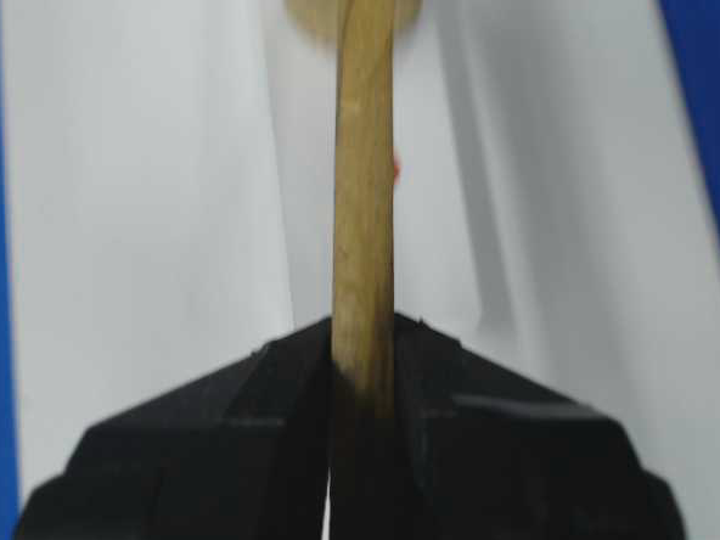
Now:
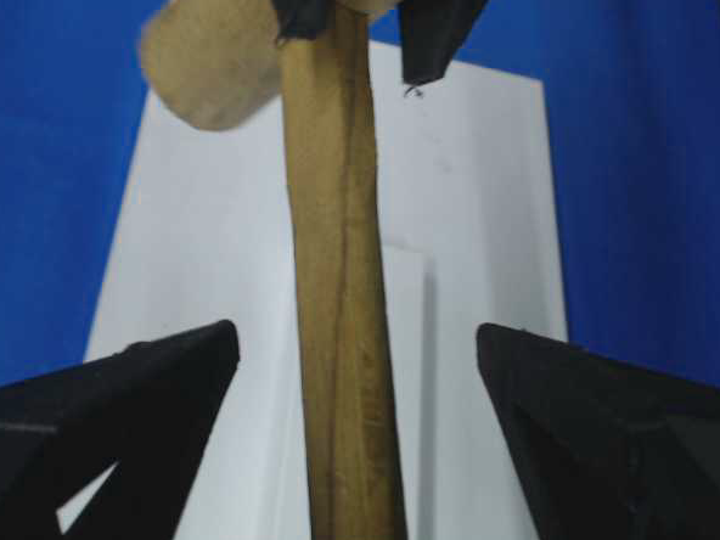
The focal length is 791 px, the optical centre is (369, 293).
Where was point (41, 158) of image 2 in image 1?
out of view
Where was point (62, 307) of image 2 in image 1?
out of view
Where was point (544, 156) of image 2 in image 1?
out of view
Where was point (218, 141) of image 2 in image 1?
out of view
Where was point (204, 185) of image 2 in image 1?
out of view
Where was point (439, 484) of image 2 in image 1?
[452, 26]
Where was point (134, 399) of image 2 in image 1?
on the gripper
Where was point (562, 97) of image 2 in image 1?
out of view
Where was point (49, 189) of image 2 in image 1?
out of view
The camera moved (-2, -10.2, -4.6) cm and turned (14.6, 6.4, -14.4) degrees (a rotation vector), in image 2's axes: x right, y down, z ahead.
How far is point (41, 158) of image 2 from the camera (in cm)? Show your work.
Match in image 1: out of view, so can't triangulate
Estimated depth ≈ 37.8 cm
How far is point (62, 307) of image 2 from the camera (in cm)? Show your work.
Match in image 1: out of view, so can't triangulate
Estimated depth ≈ 34.5 cm
